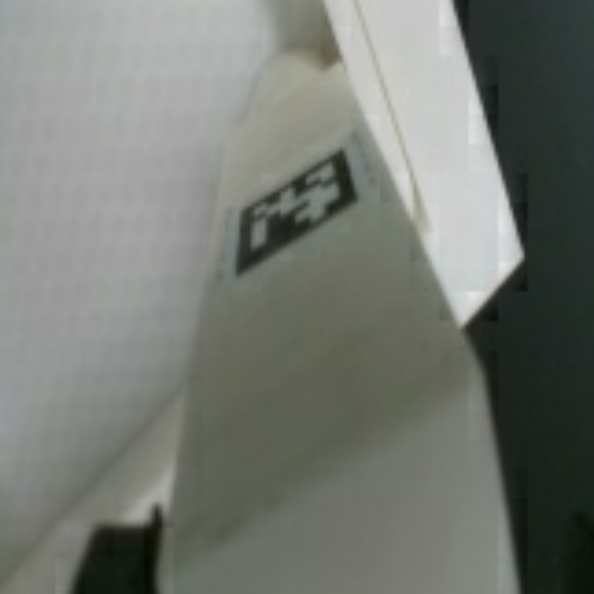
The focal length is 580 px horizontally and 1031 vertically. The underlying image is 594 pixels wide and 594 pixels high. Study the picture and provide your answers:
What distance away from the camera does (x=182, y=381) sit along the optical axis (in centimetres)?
19.4

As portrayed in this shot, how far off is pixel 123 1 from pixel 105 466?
8.6cm

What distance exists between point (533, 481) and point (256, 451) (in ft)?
0.594

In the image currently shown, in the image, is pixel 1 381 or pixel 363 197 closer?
pixel 363 197

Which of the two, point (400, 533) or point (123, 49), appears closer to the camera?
point (400, 533)

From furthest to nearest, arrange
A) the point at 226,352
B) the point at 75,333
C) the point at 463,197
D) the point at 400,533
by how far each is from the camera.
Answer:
the point at 75,333
the point at 463,197
the point at 226,352
the point at 400,533

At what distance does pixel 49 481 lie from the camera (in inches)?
7.80

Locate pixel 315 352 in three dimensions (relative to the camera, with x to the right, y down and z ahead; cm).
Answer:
(0.2, 0.4, 7.1)

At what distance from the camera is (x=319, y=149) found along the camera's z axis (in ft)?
0.386

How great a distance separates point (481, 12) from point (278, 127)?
7.5 centimetres

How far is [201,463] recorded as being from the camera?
0.217ft

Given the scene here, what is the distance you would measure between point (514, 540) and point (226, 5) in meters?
0.154

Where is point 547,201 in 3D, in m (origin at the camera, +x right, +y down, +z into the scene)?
(0.084, -0.018, 0.190)

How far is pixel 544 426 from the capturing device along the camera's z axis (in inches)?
8.30

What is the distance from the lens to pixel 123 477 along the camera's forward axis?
188mm

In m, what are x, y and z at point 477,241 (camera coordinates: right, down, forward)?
(0.051, -0.009, 0.161)

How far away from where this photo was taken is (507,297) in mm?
197

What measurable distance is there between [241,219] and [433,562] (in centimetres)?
6.1

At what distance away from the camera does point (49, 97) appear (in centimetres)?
16.9

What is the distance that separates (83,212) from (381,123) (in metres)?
0.091

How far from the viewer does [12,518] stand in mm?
200

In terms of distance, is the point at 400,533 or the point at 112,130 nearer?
the point at 400,533

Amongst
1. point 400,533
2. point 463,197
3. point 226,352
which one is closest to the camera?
point 400,533
